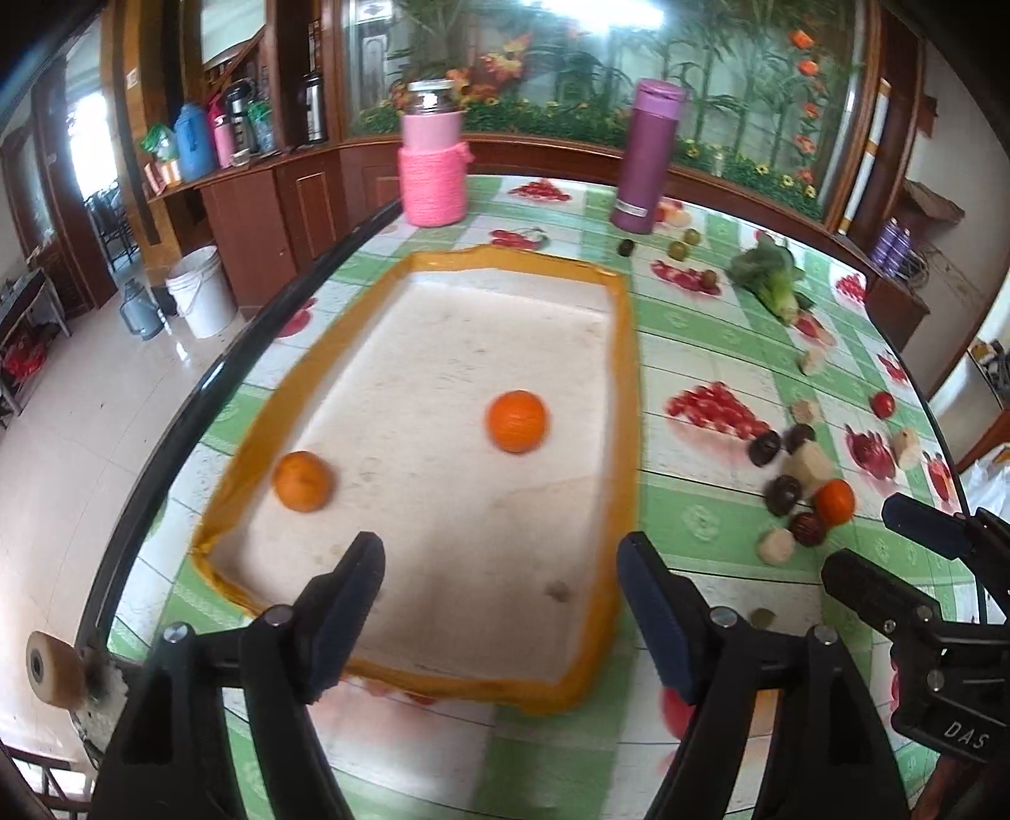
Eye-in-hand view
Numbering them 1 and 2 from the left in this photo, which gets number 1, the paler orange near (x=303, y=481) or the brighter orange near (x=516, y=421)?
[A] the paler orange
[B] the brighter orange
A
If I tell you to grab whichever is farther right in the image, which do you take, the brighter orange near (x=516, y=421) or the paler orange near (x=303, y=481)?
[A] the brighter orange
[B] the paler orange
A
